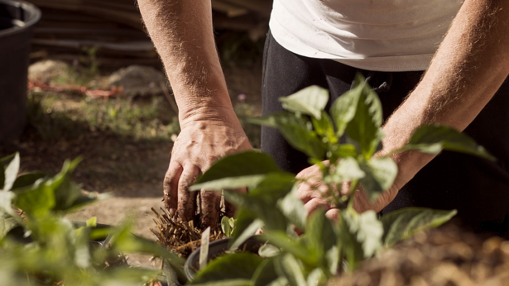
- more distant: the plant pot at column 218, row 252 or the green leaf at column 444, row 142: The plant pot
